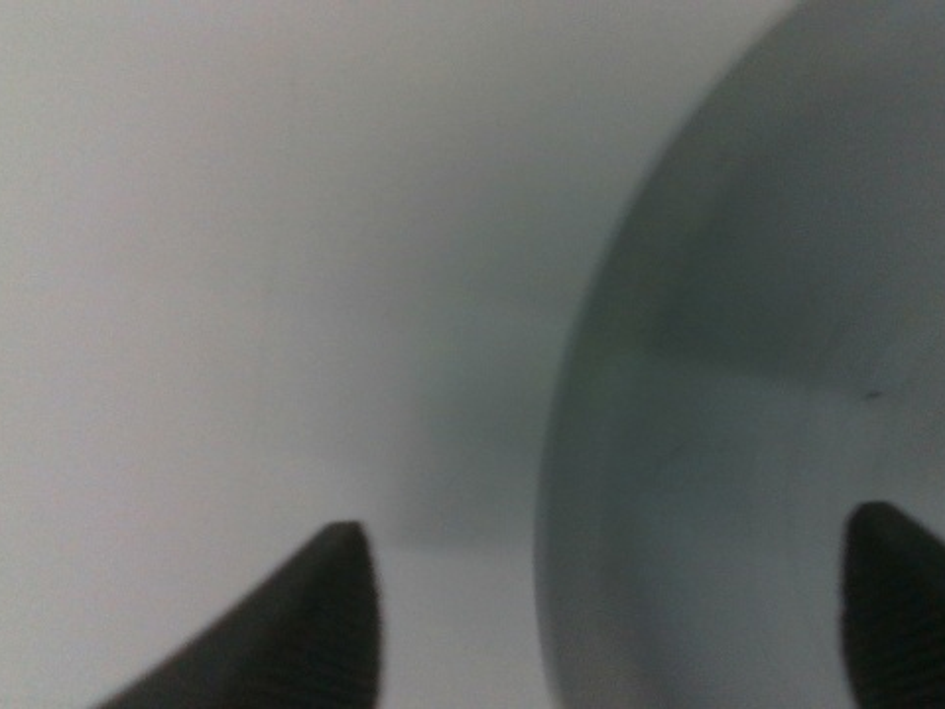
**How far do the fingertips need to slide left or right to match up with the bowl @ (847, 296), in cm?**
3.9 cm right

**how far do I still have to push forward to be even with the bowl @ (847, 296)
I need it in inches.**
1.7 in

